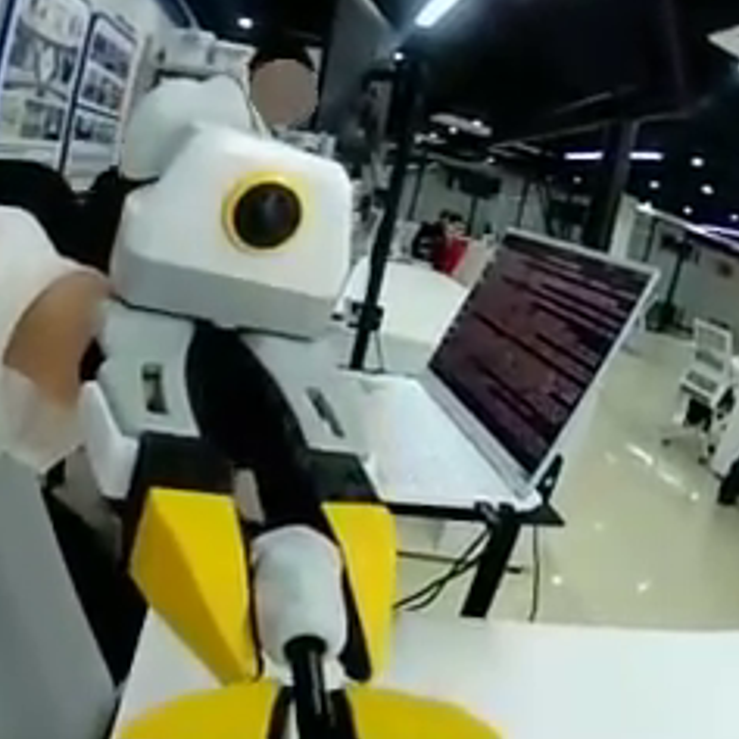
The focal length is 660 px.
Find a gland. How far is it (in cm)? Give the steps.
Position in the image: (294, 587)
Edge pixels: (253, 606), (345, 596)
Apparent span = √((345 - 253)² + (606 - 596)²) = 93 px
True span ≈ 2.1 cm
Depth = focal length × true span / apparent span = 660 × 2.1 / 93 = 14.9 cm
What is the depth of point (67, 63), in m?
2.65
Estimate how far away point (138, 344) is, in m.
0.20
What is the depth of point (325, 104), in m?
1.27
